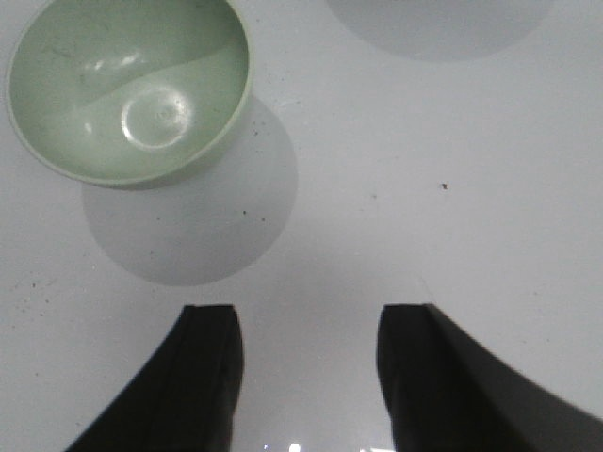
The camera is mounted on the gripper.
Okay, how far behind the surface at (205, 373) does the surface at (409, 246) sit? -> 0.189m behind.
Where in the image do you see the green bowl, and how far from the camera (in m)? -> (128, 89), 0.317m
